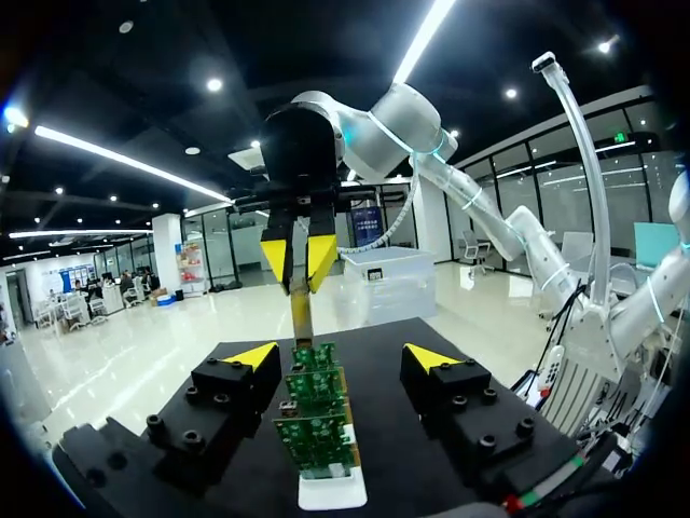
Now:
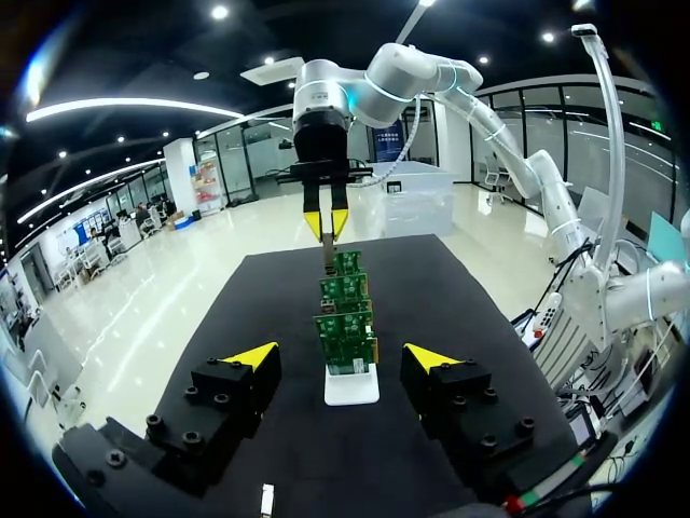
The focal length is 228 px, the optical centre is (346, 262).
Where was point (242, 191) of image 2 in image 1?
[225, 277]
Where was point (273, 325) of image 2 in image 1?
hidden
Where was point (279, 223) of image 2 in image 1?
[261, 313]
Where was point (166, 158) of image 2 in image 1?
[154, 230]
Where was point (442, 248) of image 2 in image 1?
[428, 329]
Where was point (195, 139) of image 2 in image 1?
[183, 217]
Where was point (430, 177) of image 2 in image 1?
[411, 260]
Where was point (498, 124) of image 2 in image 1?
[475, 189]
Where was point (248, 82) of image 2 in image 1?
[235, 165]
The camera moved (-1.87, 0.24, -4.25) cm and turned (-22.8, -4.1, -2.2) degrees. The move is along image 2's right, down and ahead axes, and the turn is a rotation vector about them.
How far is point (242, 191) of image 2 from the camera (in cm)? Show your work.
In image 1: (225, 277)
Lens distortion: too large to triangulate
Estimated depth ≈ 506.8 cm
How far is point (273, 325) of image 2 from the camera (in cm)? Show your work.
In image 1: hidden, so can't triangulate
Estimated depth ≈ 45.2 cm
